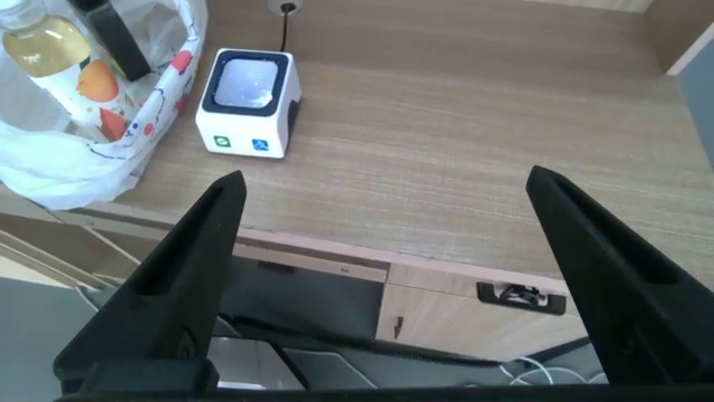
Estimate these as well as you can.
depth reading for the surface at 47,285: 109.3 cm
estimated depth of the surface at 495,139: 46.1 cm
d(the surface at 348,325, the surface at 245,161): 70.1 cm
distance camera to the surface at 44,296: 107.8 cm
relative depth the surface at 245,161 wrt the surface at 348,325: -57.1 cm
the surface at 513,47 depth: 55.3 cm
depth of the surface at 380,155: 44.2 cm
